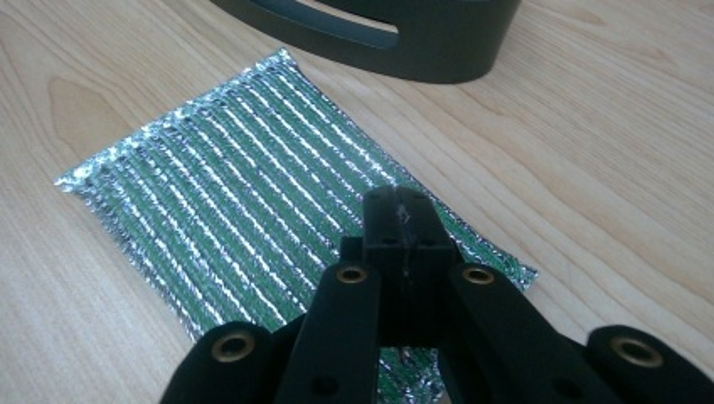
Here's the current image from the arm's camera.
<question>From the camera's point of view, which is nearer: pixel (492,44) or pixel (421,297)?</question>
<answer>pixel (421,297)</answer>
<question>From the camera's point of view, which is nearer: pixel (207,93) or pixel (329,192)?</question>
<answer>pixel (329,192)</answer>
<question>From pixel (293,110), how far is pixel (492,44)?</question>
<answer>approximately 89 millimeters</answer>
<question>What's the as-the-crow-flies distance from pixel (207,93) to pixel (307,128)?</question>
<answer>approximately 49 millimeters</answer>
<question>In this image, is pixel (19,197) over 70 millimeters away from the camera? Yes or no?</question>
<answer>yes</answer>
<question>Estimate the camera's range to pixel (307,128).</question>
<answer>approximately 141 millimeters</answer>
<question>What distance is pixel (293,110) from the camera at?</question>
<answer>approximately 147 millimeters</answer>
